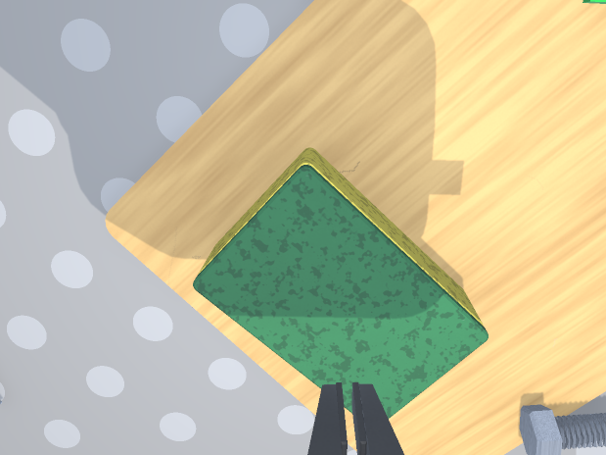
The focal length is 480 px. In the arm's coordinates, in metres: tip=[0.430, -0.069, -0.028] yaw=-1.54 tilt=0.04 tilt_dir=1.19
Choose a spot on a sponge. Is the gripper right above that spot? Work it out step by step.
Sponge: at (340, 288)
Spot straight below the gripper: (342, 302)
Offset right in the image ≈ -0.001 m
Offset up in the image ≈ 0.006 m
Image right, in the arm's axes = (cos(yaw), sin(yaw)) = (cos(-1.54), sin(-1.54)) = (0.031, -1.000)
Image up, in the arm's axes = (-sin(yaw), cos(yaw)) = (1.000, 0.031)
Move = offset right · image right + offset up · image up = -0.001 · (0.031, -1.000) + 0.006 · (1.000, 0.031) = (0.006, 0.001) m
New position = tip + move = (0.430, -0.069) + (0.006, 0.001) = (0.436, -0.068) m
Distance to move = √(0.006² + 0.001²) = 0.006 m
Lined up (within 0.02 m)? 0.006 < 0.02, so yes
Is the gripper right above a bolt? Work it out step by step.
Bolt: at (572, 431)
Spot straight below the gripper: (342, 302)
Offset right in the image ≈ 0.114 m
Offset up in the image ≈ -0.084 m
Image right, in the arm's axes = (cos(yaw), sin(yaw)) = (cos(-1.54), sin(-1.54)) = (0.031, -1.000)
Image up, in the arm's axes = (-sin(yaw), cos(yaw)) = (1.000, 0.031)
Move = offset right · image right + offset up · image up = 0.114 · (0.031, -1.000) + (-0.084) · (1.000, 0.031) = (-0.080, -0.117) m
New position = tip + move = (0.430, -0.069) + (-0.080, -0.117) = (0.350, -0.186) m
Distance to move = √((-0.080)² + (-0.117)²) = 0.142 m
Lined up (within 0.02 m)? 0.142 ≥ 0.02, so no
